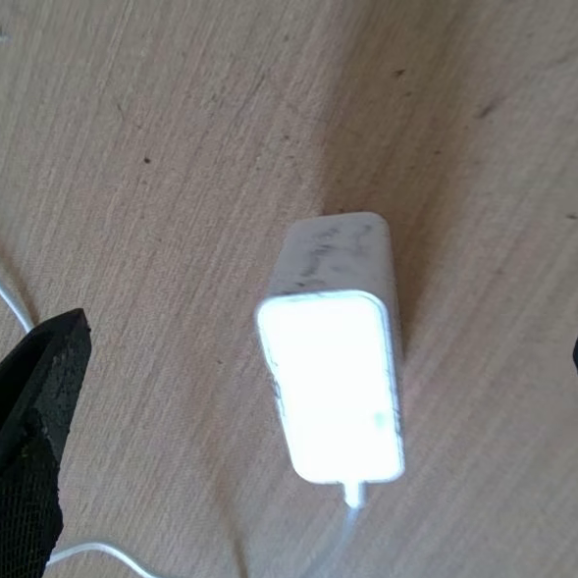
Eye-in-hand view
(1) What is the maximum extent of the white perforated router at (330, 305)? Reply in plain English.
Solution: I'd say 7.3 centimeters.
(2) How wide does the white perforated router at (330, 305) measure? Reply in plain English.
Solution: That'd be about 2.9 centimeters.
